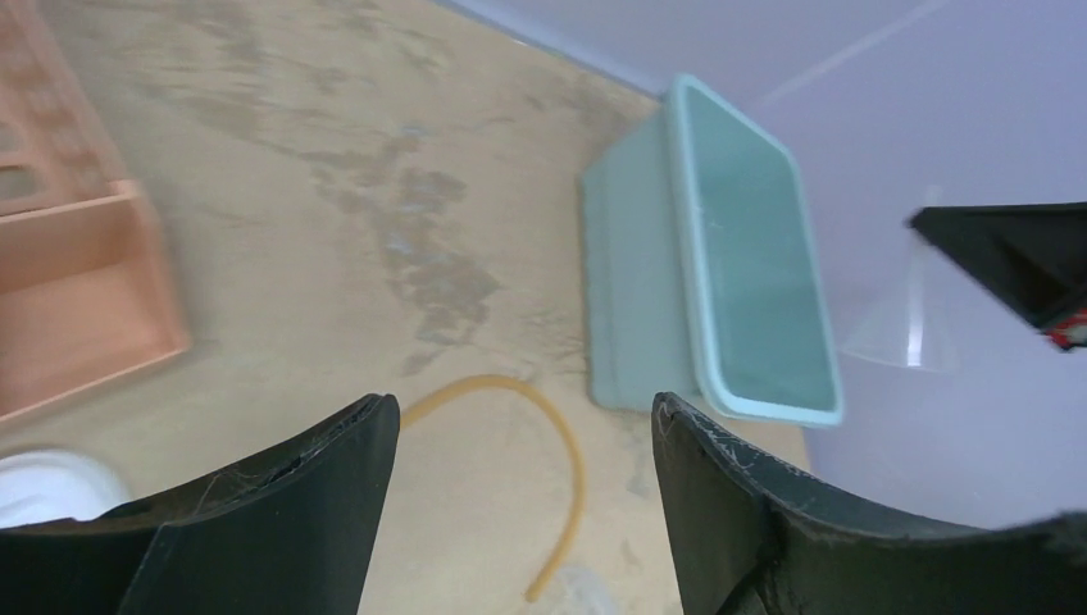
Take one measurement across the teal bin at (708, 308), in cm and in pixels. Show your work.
Real span ≈ 22.9 cm
Edge pixels: (586, 258), (811, 248)
Apparent span = sqrt((811 - 586)^2 + (258 - 248)^2) = 225 px
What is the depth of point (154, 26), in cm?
33.3
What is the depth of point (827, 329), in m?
0.525
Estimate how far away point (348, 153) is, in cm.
39.9
